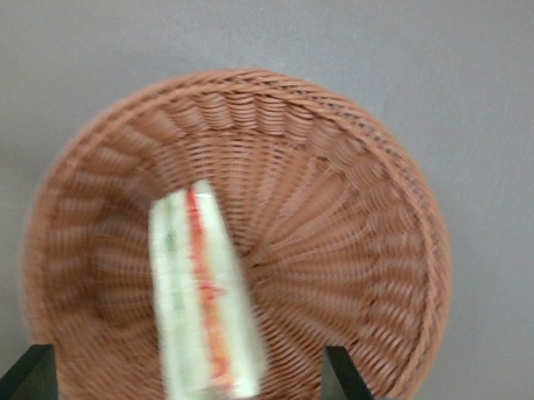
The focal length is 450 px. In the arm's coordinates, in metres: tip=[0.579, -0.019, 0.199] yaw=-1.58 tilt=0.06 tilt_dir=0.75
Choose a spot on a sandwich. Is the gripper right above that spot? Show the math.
Sandwich: at (203, 304)
Where the gripper would land: (213, 269)
Gap right in the image ≈ -0.005 m
Gap up in the image ≈ -0.018 m
Image right, in the arm's axes = (cos(yaw), sin(yaw)) = (cos(-1.58), sin(-1.58)) = (-0.009, -1.000)
Image up, in the arm's axes = (-sin(yaw), cos(yaw)) = (1.000, -0.009)
Move = gap right × image right + gap up × image up = -0.005 × (-0.009, -1.000) + (-0.018) × (1.000, -0.009) = (-0.018, 0.005) m
Goal = tip + move = (0.579, -0.019) + (-0.018, 0.005) = (0.561, -0.014) m
Distance to move = √((-0.018)² + 0.005²) = 0.019 m
Lined up (within 0.02 m)? 0.019 < 0.02, so yes
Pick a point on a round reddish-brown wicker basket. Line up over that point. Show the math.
Round reddish-brown wicker basket: at (352, 238)
Where the gripper would land: (213, 269)
Gap right in the image ≈ 0.101 m
Gap up in the image ≈ 0.007 m
Image right, in the arm's axes = (cos(yaw), sin(yaw)) = (cos(-1.58), sin(-1.58)) = (-0.009, -1.000)
Image up, in the arm's axes = (-sin(yaw), cos(yaw)) = (1.000, -0.009)
Move = gap right × image right + gap up × image up = 0.101 × (-0.009, -1.000) + 0.007 × (1.000, -0.009) = (0.006, -0.101) m
Goal = tip + move = (0.579, -0.019) + (0.006, -0.101) = (0.585, -0.120) m
Distance to move = √(0.006² + (-0.101)²) = 0.101 m
Already lined up (within 0.02 m)? 0.101 ≥ 0.02, so no
